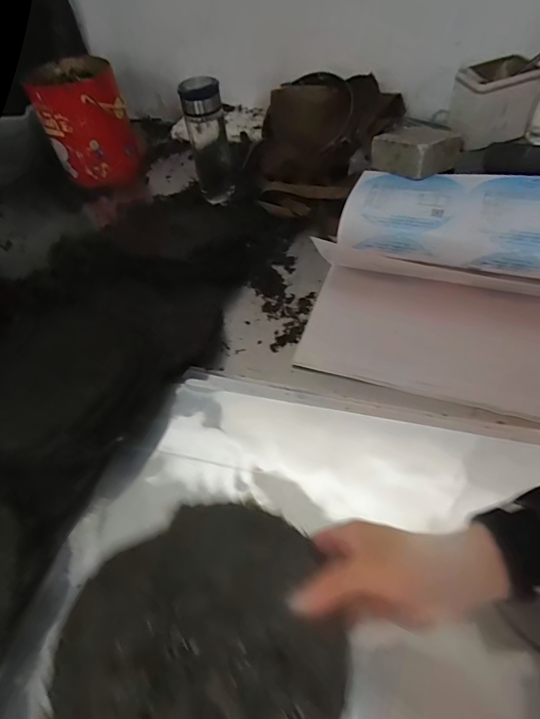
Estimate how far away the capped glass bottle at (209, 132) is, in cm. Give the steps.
Edge pixels: (196, 77), (220, 202)
Actual span ≈ 21.7 cm
Span in pixels = sqrt((220 - 196)^2 + (202 - 77)^2) = 127 px
Focal length ≈ 420 px
Distance = focal length * actual span / span in pixels = 420 * 21.7 / 127 = 71.8 cm
